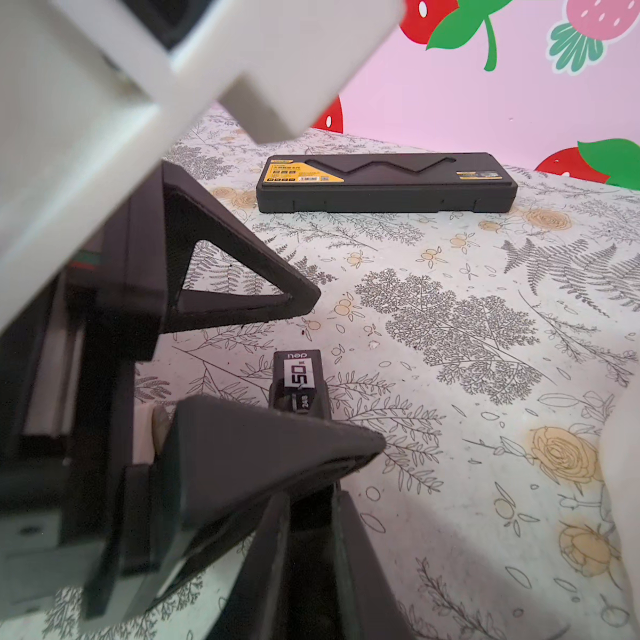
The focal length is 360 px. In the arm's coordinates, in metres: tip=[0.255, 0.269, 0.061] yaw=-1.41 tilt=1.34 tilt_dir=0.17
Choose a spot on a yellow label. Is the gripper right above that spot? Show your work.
Yellow label: pixel (286, 172)
Going straight down, the gripper lands at: (306, 515)
Gap right in the image ≈ -0.022 m
Gap up in the image ≈ 0.329 m
Image right, in the arm's axes = (cos(yaw), sin(yaw)) = (cos(-1.41), sin(-1.41)) = (0.160, -0.987)
Image up, in the arm's axes = (-sin(yaw), cos(yaw)) = (0.987, 0.160)
Move = gap right × image right + gap up × image up = -0.022 × (0.160, -0.987) + 0.329 × (0.987, 0.160) = (0.321, 0.074) m
New position = tip + move = (0.255, 0.269) + (0.321, 0.074) = (0.576, 0.343) m
Distance to move = √(0.321² + 0.074²) = 0.329 m
Lined up (within 0.02 m)? 0.329 ≥ 0.02, so no
